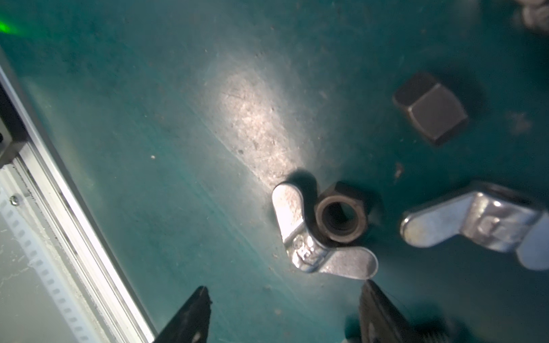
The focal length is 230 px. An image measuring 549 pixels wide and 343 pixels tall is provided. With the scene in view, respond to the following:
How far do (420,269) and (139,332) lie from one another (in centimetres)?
22.6

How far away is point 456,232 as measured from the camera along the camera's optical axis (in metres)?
0.088

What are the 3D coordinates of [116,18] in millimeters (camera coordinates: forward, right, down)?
(125, -87, -78)

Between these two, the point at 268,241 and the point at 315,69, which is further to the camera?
the point at 268,241

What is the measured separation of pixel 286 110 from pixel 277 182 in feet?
0.109

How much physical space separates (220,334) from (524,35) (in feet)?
0.686

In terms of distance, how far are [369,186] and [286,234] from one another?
0.044 meters

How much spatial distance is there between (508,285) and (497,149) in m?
0.052

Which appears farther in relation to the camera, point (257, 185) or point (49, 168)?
point (49, 168)

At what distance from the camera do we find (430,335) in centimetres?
10.4

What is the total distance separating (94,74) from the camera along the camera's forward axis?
0.141 metres

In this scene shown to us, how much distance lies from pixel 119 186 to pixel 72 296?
0.515 ft

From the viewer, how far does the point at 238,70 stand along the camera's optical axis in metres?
0.107

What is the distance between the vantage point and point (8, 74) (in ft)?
0.565

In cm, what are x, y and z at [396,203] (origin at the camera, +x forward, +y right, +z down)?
(9.7, 5.2, 1.3)

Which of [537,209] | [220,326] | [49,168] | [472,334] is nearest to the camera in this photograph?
[537,209]

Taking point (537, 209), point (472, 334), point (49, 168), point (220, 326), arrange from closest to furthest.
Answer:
point (537, 209) < point (472, 334) < point (220, 326) < point (49, 168)

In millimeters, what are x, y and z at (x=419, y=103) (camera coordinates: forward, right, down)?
(72, 46, -20)

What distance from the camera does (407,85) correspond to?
0.081 metres

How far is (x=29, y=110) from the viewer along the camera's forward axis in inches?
6.89

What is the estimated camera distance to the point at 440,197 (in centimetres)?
9.1

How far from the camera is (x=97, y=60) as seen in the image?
0.137 meters

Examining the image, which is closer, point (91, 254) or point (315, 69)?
point (315, 69)
